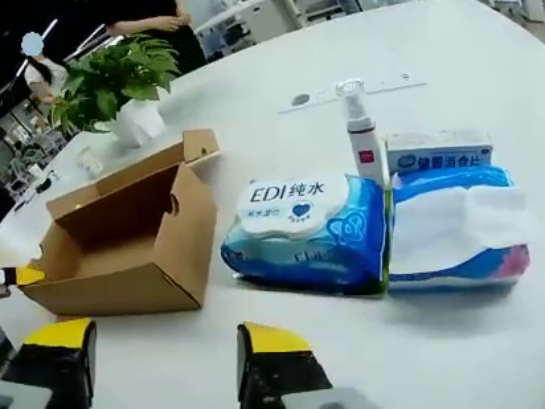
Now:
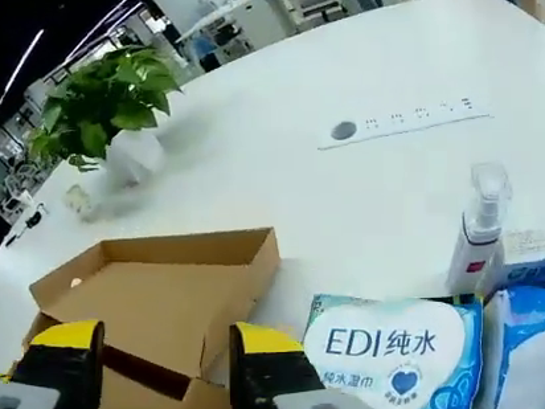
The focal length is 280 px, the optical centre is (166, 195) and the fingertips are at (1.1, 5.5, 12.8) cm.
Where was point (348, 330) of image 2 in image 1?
[265, 188]
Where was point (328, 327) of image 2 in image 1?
[253, 189]
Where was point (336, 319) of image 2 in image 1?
[259, 185]
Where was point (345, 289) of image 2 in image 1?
[272, 177]
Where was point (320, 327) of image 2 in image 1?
[248, 190]
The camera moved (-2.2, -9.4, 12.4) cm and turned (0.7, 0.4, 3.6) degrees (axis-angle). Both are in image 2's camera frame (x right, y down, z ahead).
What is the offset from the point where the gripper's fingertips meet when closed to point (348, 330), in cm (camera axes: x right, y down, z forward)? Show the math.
Same point in image 1: (265, 188)
Lens distortion: too large to triangulate
Depth ≈ 13.3 cm
Right of the camera ≈ 11.4 cm
Down from the camera ≈ 8.5 cm
From the fingertips = (right, down, depth) - fingertips = (11.4, 8.5, 13.3) - (1.1, 5.5, 12.8) = (10.3, 3.0, 0.5) cm
Would the fingertips close on that exact spot? no
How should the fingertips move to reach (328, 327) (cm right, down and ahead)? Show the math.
Same point in image 1: (253, 189)
Lens distortion: too large to triangulate
Depth ≈ 14.6 cm
Right of the camera ≈ 10.6 cm
Down from the camera ≈ 8.7 cm
From the fingertips = (right, down, depth) - fingertips = (10.6, 8.7, 14.6) - (1.1, 5.5, 12.8) = (9.5, 3.2, 1.8) cm
Would the fingertips close on that exact spot? no
